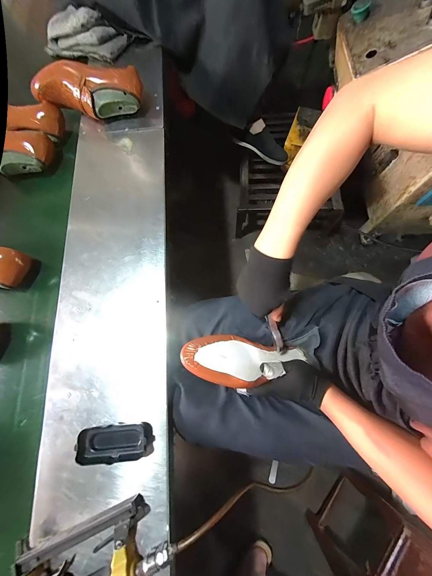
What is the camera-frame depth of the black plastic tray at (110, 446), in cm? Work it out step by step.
Edges: (75, 447), (154, 440)
True size parallel to the image plane ≈ 13.1 cm
Size in pixels = √((154 − 75)² + (447 − 440)²) = 79 px
Focal length ≈ 230 px
Distance = focal length × true size / size in pixels = 230 × 13.1 / 79 = 38.1 cm
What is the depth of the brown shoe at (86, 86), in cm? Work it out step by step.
Edges: (30, 84), (142, 95)
True size parallel to the image plane ≈ 27.8 cm
Size in pixels = √((142 − 30)² + (95 − 84)²) = 113 px
Distance = focal length × true size / size in pixels = 230 × 27.8 / 113 = 56.6 cm
